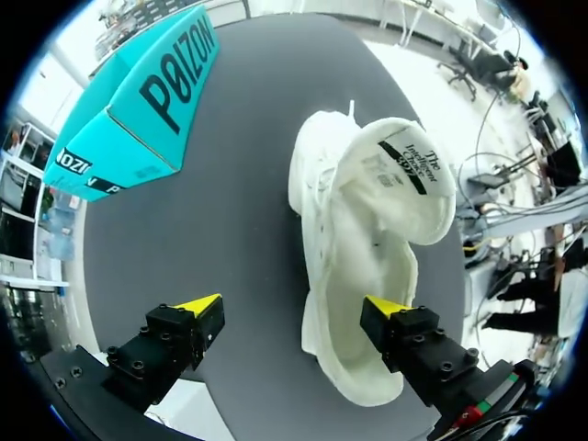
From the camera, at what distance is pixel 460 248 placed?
0.21 m

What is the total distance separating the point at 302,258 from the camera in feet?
0.70

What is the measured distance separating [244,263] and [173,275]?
10.5 centimetres

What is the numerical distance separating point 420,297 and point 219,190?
296mm

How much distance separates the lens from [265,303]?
0.676ft

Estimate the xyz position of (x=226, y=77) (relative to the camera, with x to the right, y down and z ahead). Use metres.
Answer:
(-0.134, -0.289, 0.278)

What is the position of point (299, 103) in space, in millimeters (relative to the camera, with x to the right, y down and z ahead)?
(7, -190, 257)

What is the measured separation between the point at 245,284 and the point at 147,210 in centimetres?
19.1

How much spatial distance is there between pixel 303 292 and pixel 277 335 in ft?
0.20

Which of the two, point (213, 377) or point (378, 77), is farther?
point (378, 77)

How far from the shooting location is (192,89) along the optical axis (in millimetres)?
238

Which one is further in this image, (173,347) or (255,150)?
(255,150)

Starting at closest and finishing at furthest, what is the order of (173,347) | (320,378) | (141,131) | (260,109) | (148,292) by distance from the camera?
(173,347)
(141,131)
(320,378)
(148,292)
(260,109)

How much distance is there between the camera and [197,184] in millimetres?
236

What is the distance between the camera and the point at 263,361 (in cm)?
19.2

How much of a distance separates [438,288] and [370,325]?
0.19 m

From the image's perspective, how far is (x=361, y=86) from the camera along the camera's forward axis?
0.869ft

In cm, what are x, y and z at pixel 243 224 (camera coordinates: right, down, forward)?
(-6.0, -0.2, 22.4)

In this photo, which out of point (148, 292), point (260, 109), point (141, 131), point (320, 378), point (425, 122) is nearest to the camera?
point (141, 131)

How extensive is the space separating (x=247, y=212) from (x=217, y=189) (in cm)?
5.4

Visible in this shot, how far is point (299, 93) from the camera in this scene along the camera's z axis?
0.26 metres

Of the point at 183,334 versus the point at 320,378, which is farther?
the point at 320,378

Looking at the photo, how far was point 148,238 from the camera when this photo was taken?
224mm
